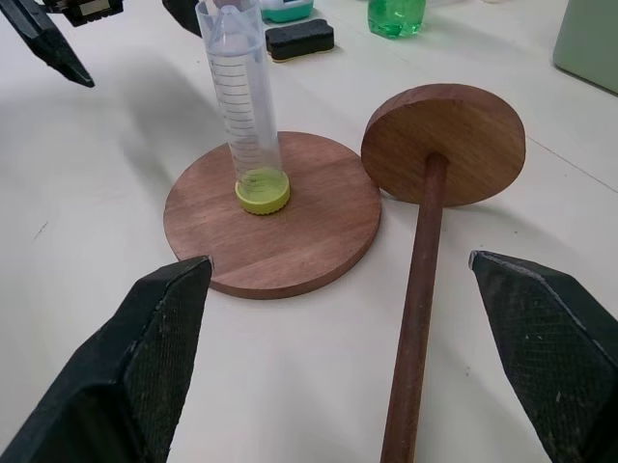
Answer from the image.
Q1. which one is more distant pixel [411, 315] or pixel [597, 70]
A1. Pixel [597, 70]

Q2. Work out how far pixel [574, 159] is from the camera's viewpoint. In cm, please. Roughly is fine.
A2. 28 centimetres

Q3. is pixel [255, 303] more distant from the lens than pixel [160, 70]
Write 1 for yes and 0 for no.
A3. 0

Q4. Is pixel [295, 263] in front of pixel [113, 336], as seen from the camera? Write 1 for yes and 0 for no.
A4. 0

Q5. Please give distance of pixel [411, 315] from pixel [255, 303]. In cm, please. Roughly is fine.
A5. 9 centimetres

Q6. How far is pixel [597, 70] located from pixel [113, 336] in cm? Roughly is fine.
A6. 44 centimetres

